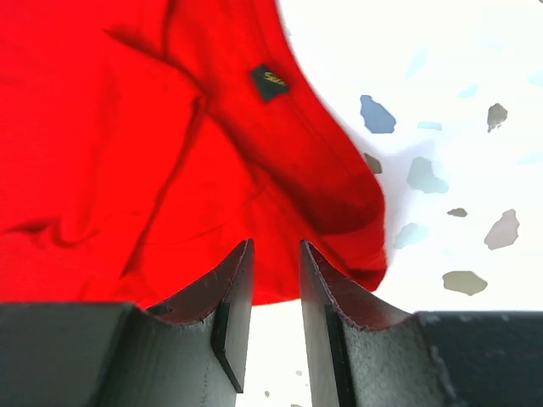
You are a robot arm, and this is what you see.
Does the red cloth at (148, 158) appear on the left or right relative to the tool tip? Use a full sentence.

Compared with the jaws, the red cloth is off to the left.

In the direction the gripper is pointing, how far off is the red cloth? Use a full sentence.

To be level with the red cloth, the gripper must still advance 70 millimetres.

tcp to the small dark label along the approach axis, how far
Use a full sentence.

Measured along the approach axis, the fingertips are short of the small dark label by 65 millimetres.

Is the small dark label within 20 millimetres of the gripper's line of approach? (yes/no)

no

